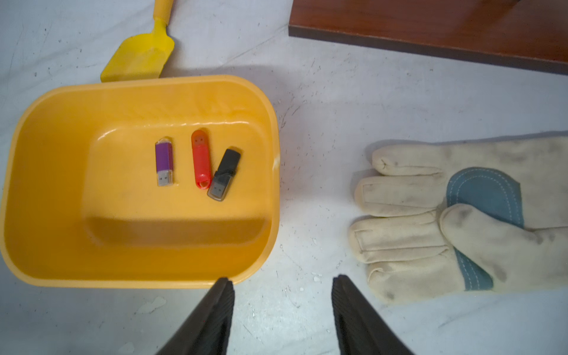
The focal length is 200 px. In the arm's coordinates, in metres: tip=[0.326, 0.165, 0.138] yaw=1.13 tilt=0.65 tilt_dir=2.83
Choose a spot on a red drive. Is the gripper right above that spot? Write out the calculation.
Red drive: pixel (200, 142)
Where the gripper would land: (292, 246)
Gap right in the picture ≈ -0.106 m
Gap up in the picture ≈ 0.108 m
Picture right, in the arm's axes = (cos(yaw), sin(yaw)) = (cos(1.13), sin(1.13)) = (0.427, 0.904)
Picture up, in the arm's axes = (-sin(yaw), cos(yaw)) = (-0.904, 0.427)
Move = gap right · picture right + gap up · picture up = -0.106 · (0.427, 0.904) + 0.108 · (-0.904, 0.427) = (-0.143, -0.050) m
Goal = tip + move = (0.326, 0.165) + (-0.143, -0.050) = (0.183, 0.115) m
Length of the move = √((-0.143)² + (-0.050)²) = 0.151 m
Lined up (within 0.02 m)? 0.151 ≥ 0.02, so no
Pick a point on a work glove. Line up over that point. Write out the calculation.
Work glove: pixel (470, 203)
Where the gripper would land: (292, 246)
Gap right in the picture ≈ 0.180 m
Gap up in the picture ≈ 0.044 m
Picture right, in the arm's axes = (cos(yaw), sin(yaw)) = (cos(1.13), sin(1.13)) = (0.427, 0.904)
Picture up, in the arm's axes = (-sin(yaw), cos(yaw)) = (-0.904, 0.427)
Move = gap right · picture right + gap up · picture up = 0.180 · (0.427, 0.904) + 0.044 · (-0.904, 0.427) = (0.037, 0.182) m
Goal = tip + move = (0.326, 0.165) + (0.037, 0.182) = (0.363, 0.347) m
Length of the move = √(0.037² + 0.182²) = 0.186 m
Lined up before the move (within 0.02 m)? 0.186 ≥ 0.02, so no
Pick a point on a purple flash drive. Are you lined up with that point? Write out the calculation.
Purple flash drive: pixel (164, 157)
Where the gripper would land: (292, 246)
Gap right in the picture ≈ -0.149 m
Gap up in the picture ≈ 0.092 m
Picture right, in the arm's axes = (cos(yaw), sin(yaw)) = (cos(1.13), sin(1.13)) = (0.427, 0.904)
Picture up, in the arm's axes = (-sin(yaw), cos(yaw)) = (-0.904, 0.427)
Move = gap right · picture right + gap up · picture up = -0.149 · (0.427, 0.904) + 0.092 · (-0.904, 0.427) = (-0.147, -0.095) m
Goal = tip + move = (0.326, 0.165) + (-0.147, -0.095) = (0.179, 0.070) m
Length of the move = √((-0.147)² + (-0.095)²) = 0.175 m
Lined up (within 0.02 m)? 0.175 ≥ 0.02, so no
